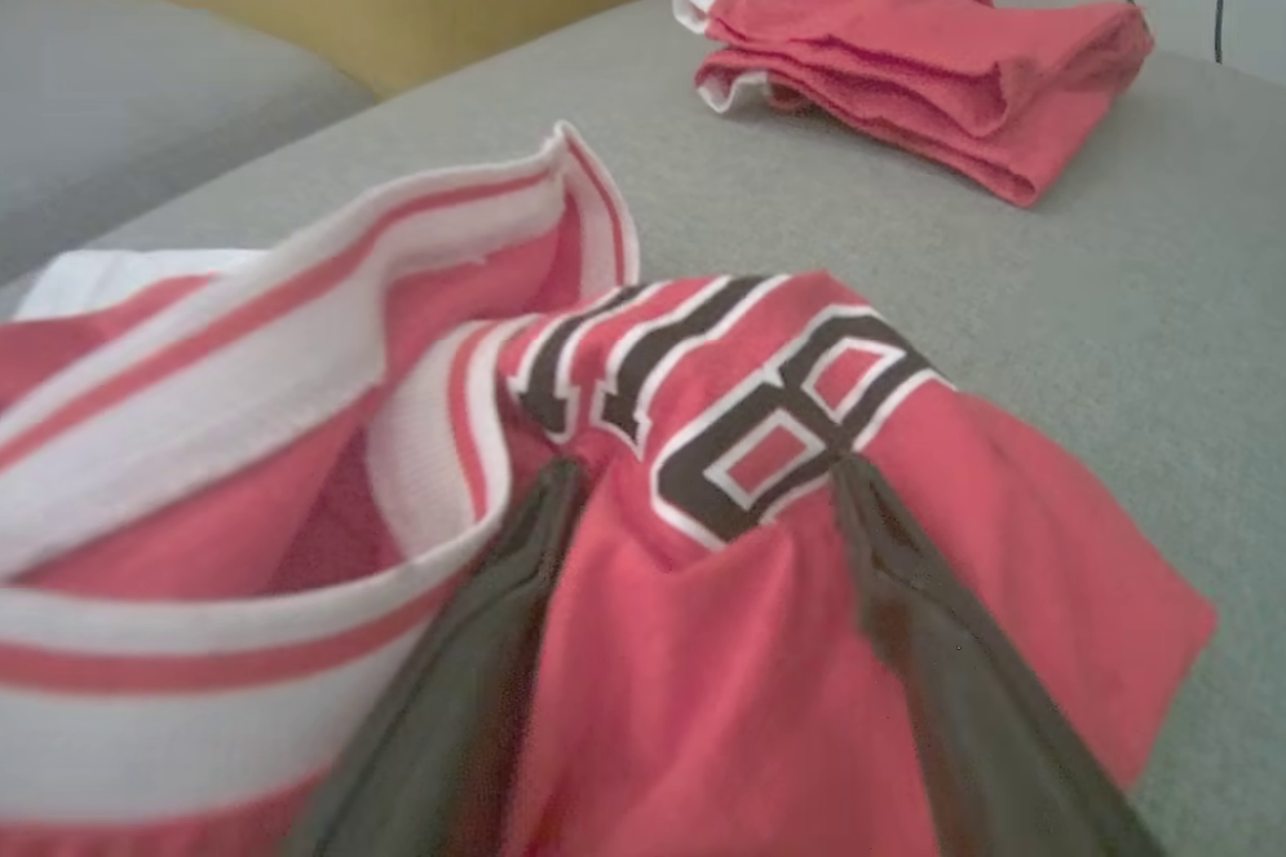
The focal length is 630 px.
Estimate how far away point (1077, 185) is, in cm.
25.5
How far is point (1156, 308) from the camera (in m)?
0.211
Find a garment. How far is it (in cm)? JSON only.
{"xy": [977, 83], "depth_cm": 22.5}
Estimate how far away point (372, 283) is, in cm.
10.1
